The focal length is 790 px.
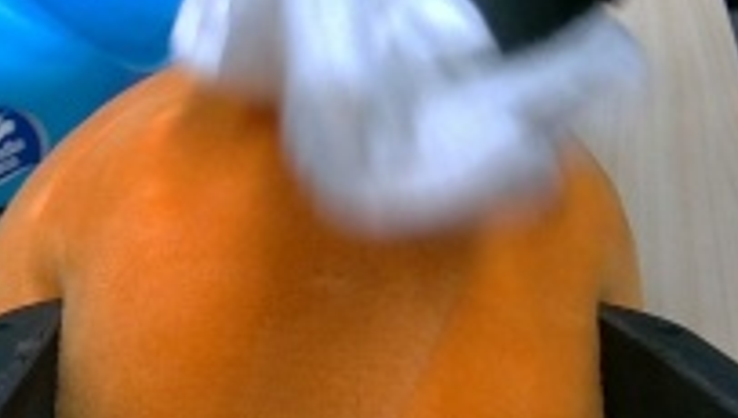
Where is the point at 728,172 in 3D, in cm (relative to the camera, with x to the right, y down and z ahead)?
(11.9, -1.1, 28.7)

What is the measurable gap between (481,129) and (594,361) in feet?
0.113

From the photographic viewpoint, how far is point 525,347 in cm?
8.0

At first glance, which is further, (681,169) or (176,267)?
(681,169)

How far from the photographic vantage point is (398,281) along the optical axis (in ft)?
0.250

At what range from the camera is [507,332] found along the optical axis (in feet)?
0.260

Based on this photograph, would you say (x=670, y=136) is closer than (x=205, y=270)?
No

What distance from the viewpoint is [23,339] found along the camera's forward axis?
0.077 meters

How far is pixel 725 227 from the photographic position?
0.266m

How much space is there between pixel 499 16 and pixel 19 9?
230 millimetres

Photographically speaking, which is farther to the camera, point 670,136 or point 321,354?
point 670,136

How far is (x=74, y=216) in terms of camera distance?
8.4 cm

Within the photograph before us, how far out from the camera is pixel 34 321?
8.1 cm

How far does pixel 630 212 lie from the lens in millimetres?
273

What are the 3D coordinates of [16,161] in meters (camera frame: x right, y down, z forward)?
(-0.126, -0.018, 0.272)

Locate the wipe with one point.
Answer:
(372, 45)

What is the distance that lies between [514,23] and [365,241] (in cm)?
2.6

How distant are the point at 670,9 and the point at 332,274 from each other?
33.7 cm
